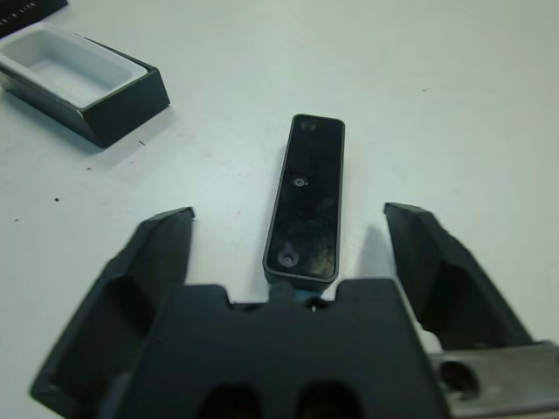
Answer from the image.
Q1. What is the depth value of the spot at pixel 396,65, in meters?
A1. 0.193 m

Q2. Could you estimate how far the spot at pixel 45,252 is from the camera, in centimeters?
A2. 10.6 cm

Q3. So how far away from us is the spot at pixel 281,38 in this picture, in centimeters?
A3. 20.4 cm

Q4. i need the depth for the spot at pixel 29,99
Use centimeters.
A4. 14.5 cm

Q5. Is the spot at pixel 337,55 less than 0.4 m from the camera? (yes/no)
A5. yes

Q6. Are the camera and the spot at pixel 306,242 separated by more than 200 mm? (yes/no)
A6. no

